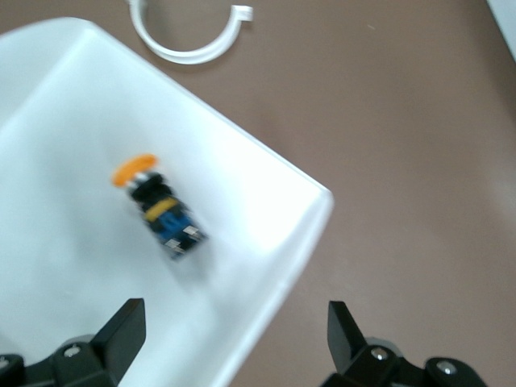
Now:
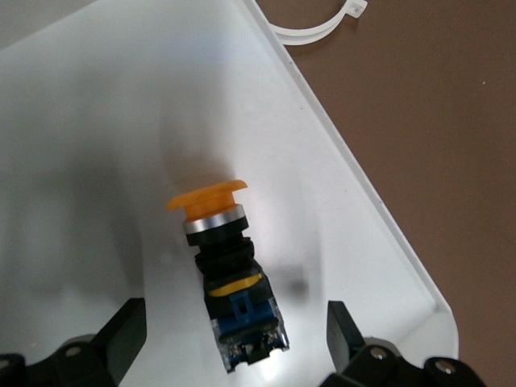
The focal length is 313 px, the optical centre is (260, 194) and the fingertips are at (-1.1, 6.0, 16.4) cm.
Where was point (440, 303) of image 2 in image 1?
[323, 191]
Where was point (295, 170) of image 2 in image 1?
[193, 140]
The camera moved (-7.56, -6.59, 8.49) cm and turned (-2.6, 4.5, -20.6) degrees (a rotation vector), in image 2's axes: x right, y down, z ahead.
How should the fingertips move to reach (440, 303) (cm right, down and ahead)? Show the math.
In image 1: (323, 191)
Lens distortion: small
Without the rotation = (323, 191) rotated by (2.6, -4.5, 20.6) degrees = (298, 195)
Shift in x = 298 - 440 = -142 px
Pixels from centre = 298 - 260 = 38 px
Depth = (focal length * move right - pixels from centre * move ahead) / shift = (313 * (-7.56) - 38 * 8.49) / (-142) = (-2366.28 - 322.62) / (-142) = -2688.9 / (-142) = 18.9 cm
Right of the camera ≈ 11.0 cm
Down from the camera ≈ 6.7 cm
Offset = (right, down, depth) - fingertips = (11.0, 6.7, 18.9) - (-1.1, 6.0, 16.4) = (12.1, 0.7, 2.5) cm
Between the fingers? no
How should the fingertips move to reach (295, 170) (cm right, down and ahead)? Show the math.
In image 1: (193, 140)
Lens distortion: small
Without the rotation = (193, 140) rotated by (2.6, -4.5, 20.6) degrees = (193, 99)
Shift in x = 193 - 295 = -102 px
Pixels from centre = 193 - 260 = -67 px
Depth = (focal length * move right - pixels from centre * move ahead) / shift = (313 * (-7.56) - (-67) * 8.49) / (-102) = (-2366.28 - (-568.83)) / (-102) = -1797.45 / (-102) = 17.6 cm
Right of the camera = (x - centre x) * depth / focal length = (295 - 260) * 17.6 / 313 = 2.0 cm
Down from the camera = (y - centre y) * depth / focal length = (170 - 194) * 17.6 / 313 = -1.3 cm
Offset = (right, down, depth) - fingertips = (2.0, -1.3, 17.6) - (-1.1, 6.0, 16.4) = (3.1, -7.3, 1.2) cm
Between the fingers? no
